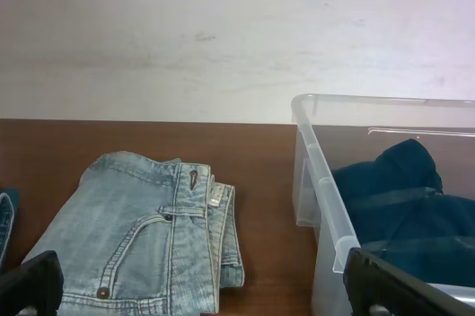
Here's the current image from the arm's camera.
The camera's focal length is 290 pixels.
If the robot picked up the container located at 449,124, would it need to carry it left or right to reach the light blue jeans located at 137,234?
left
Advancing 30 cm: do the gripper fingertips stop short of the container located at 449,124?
no
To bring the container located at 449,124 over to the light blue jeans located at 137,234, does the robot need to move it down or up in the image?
down
